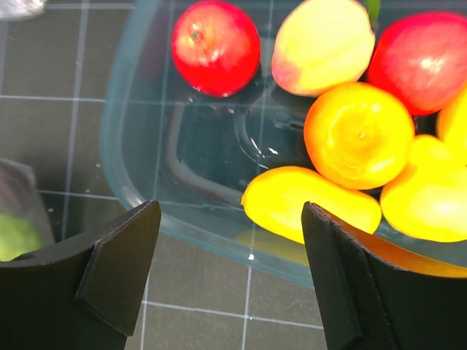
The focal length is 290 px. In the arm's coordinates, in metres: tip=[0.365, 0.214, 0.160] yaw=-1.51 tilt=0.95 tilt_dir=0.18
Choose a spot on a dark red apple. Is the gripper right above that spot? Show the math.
Dark red apple: pixel (216, 47)
Spot straight below the gripper: (249, 203)
Offset right in the picture ≈ -0.025 m
Offset up in the picture ≈ 0.126 m
Picture right, in the arm's axes = (cos(yaw), sin(yaw)) = (cos(-1.51), sin(-1.51)) = (0.061, -0.998)
Picture up, in the arm's axes = (-sin(yaw), cos(yaw)) = (0.998, 0.061)
Move = offset right · picture right + offset up · picture up = -0.025 · (0.061, -0.998) + 0.126 · (0.998, 0.061) = (0.124, 0.033) m
New position = tip + move = (0.365, 0.214) + (0.124, 0.033) = (0.489, 0.247) m
Length of the move = √(0.124² + 0.033²) = 0.128 m
Lined up (within 0.02 m)? 0.128 ≥ 0.02, so no
